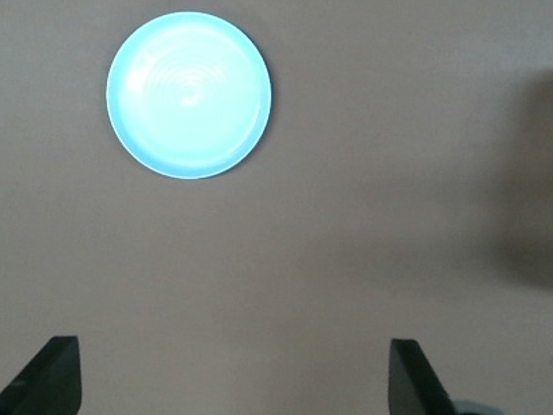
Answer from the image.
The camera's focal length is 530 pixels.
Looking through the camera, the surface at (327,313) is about 0.639 m away.
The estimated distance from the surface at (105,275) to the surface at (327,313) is 0.271 m.
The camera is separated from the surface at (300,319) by 0.641 m.
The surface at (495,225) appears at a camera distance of 0.618 m.
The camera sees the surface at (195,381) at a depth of 0.656 m.
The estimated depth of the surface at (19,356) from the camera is 0.654 m.
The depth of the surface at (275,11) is 0.578 m.
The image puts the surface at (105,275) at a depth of 0.635 m.
